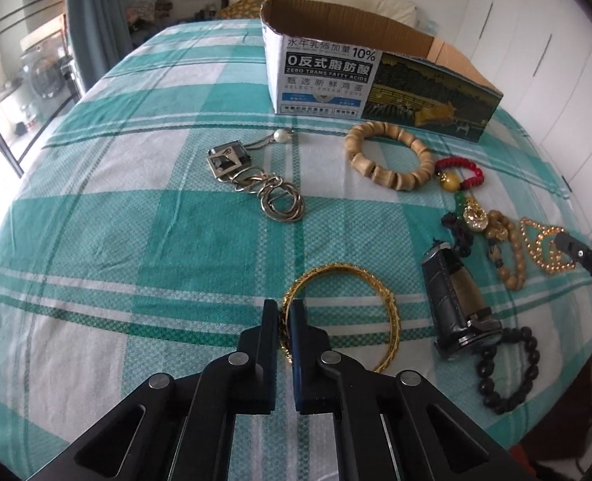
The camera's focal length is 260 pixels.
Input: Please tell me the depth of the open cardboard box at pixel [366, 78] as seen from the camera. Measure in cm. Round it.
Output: 19 cm
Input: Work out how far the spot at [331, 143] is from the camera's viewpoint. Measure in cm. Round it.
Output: 21 cm
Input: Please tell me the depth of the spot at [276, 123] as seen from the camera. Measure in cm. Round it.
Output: 21 cm
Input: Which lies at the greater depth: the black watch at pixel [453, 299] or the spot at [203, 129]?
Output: the spot at [203, 129]
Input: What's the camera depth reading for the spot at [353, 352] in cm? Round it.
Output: 12 cm
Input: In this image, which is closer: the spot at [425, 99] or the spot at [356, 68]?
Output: the spot at [356, 68]
